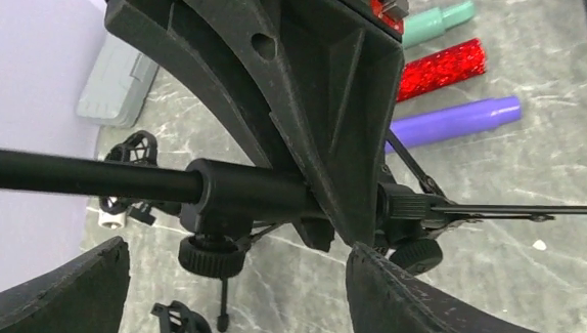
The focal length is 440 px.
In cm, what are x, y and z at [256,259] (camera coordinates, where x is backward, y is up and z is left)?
(-54.2, -11.6, 4.7)

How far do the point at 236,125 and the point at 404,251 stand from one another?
84 millimetres

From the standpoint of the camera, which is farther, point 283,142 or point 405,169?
point 405,169

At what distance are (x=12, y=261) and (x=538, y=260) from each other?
65.4cm

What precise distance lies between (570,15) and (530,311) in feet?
1.03

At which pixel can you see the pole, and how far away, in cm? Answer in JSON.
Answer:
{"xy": [28, 171], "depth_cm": 10.0}

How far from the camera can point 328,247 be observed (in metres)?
0.18

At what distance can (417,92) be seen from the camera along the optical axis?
521 millimetres

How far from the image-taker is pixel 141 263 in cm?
61.6

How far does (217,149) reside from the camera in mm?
636

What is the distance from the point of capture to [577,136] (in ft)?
1.48

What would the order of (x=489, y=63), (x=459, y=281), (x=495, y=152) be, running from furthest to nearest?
(x=489, y=63) → (x=495, y=152) → (x=459, y=281)

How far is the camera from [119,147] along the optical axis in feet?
1.49

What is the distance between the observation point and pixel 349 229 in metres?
0.16

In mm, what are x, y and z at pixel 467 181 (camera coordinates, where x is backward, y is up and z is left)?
(-475, -17, -180)

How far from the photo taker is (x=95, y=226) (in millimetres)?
685

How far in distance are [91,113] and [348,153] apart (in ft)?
2.19

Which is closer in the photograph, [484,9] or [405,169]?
[405,169]
